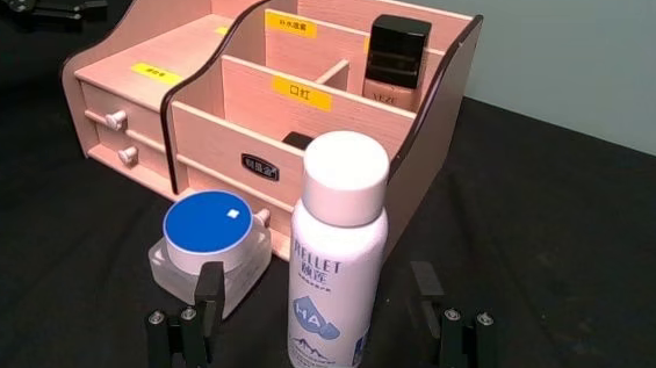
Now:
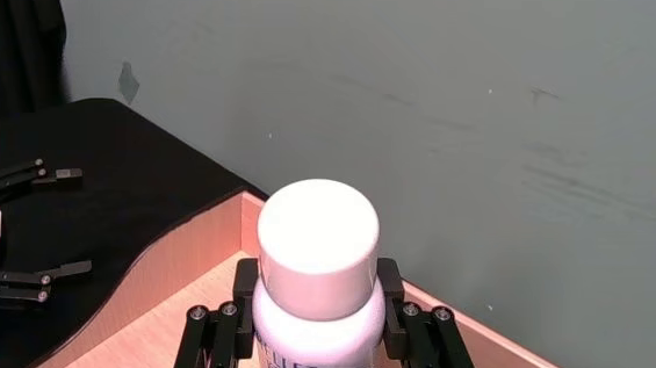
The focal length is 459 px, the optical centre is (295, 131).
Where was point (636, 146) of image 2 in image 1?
out of view
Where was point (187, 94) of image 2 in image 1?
out of view
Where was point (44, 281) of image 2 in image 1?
[76, 9]
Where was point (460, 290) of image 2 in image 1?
hidden
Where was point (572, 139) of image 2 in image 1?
out of view
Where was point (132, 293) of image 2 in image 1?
[141, 17]
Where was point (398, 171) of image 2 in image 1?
out of view
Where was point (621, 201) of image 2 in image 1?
out of view
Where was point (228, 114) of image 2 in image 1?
out of view
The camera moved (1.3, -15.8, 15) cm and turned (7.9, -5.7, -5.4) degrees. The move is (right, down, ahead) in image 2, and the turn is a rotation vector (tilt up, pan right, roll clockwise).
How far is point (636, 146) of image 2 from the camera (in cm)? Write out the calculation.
Match in image 1: out of view, so can't triangulate
Depth ≈ 29.9 cm
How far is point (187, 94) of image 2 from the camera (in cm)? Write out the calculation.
Match in image 1: out of view, so can't triangulate
Depth ≈ 66.0 cm
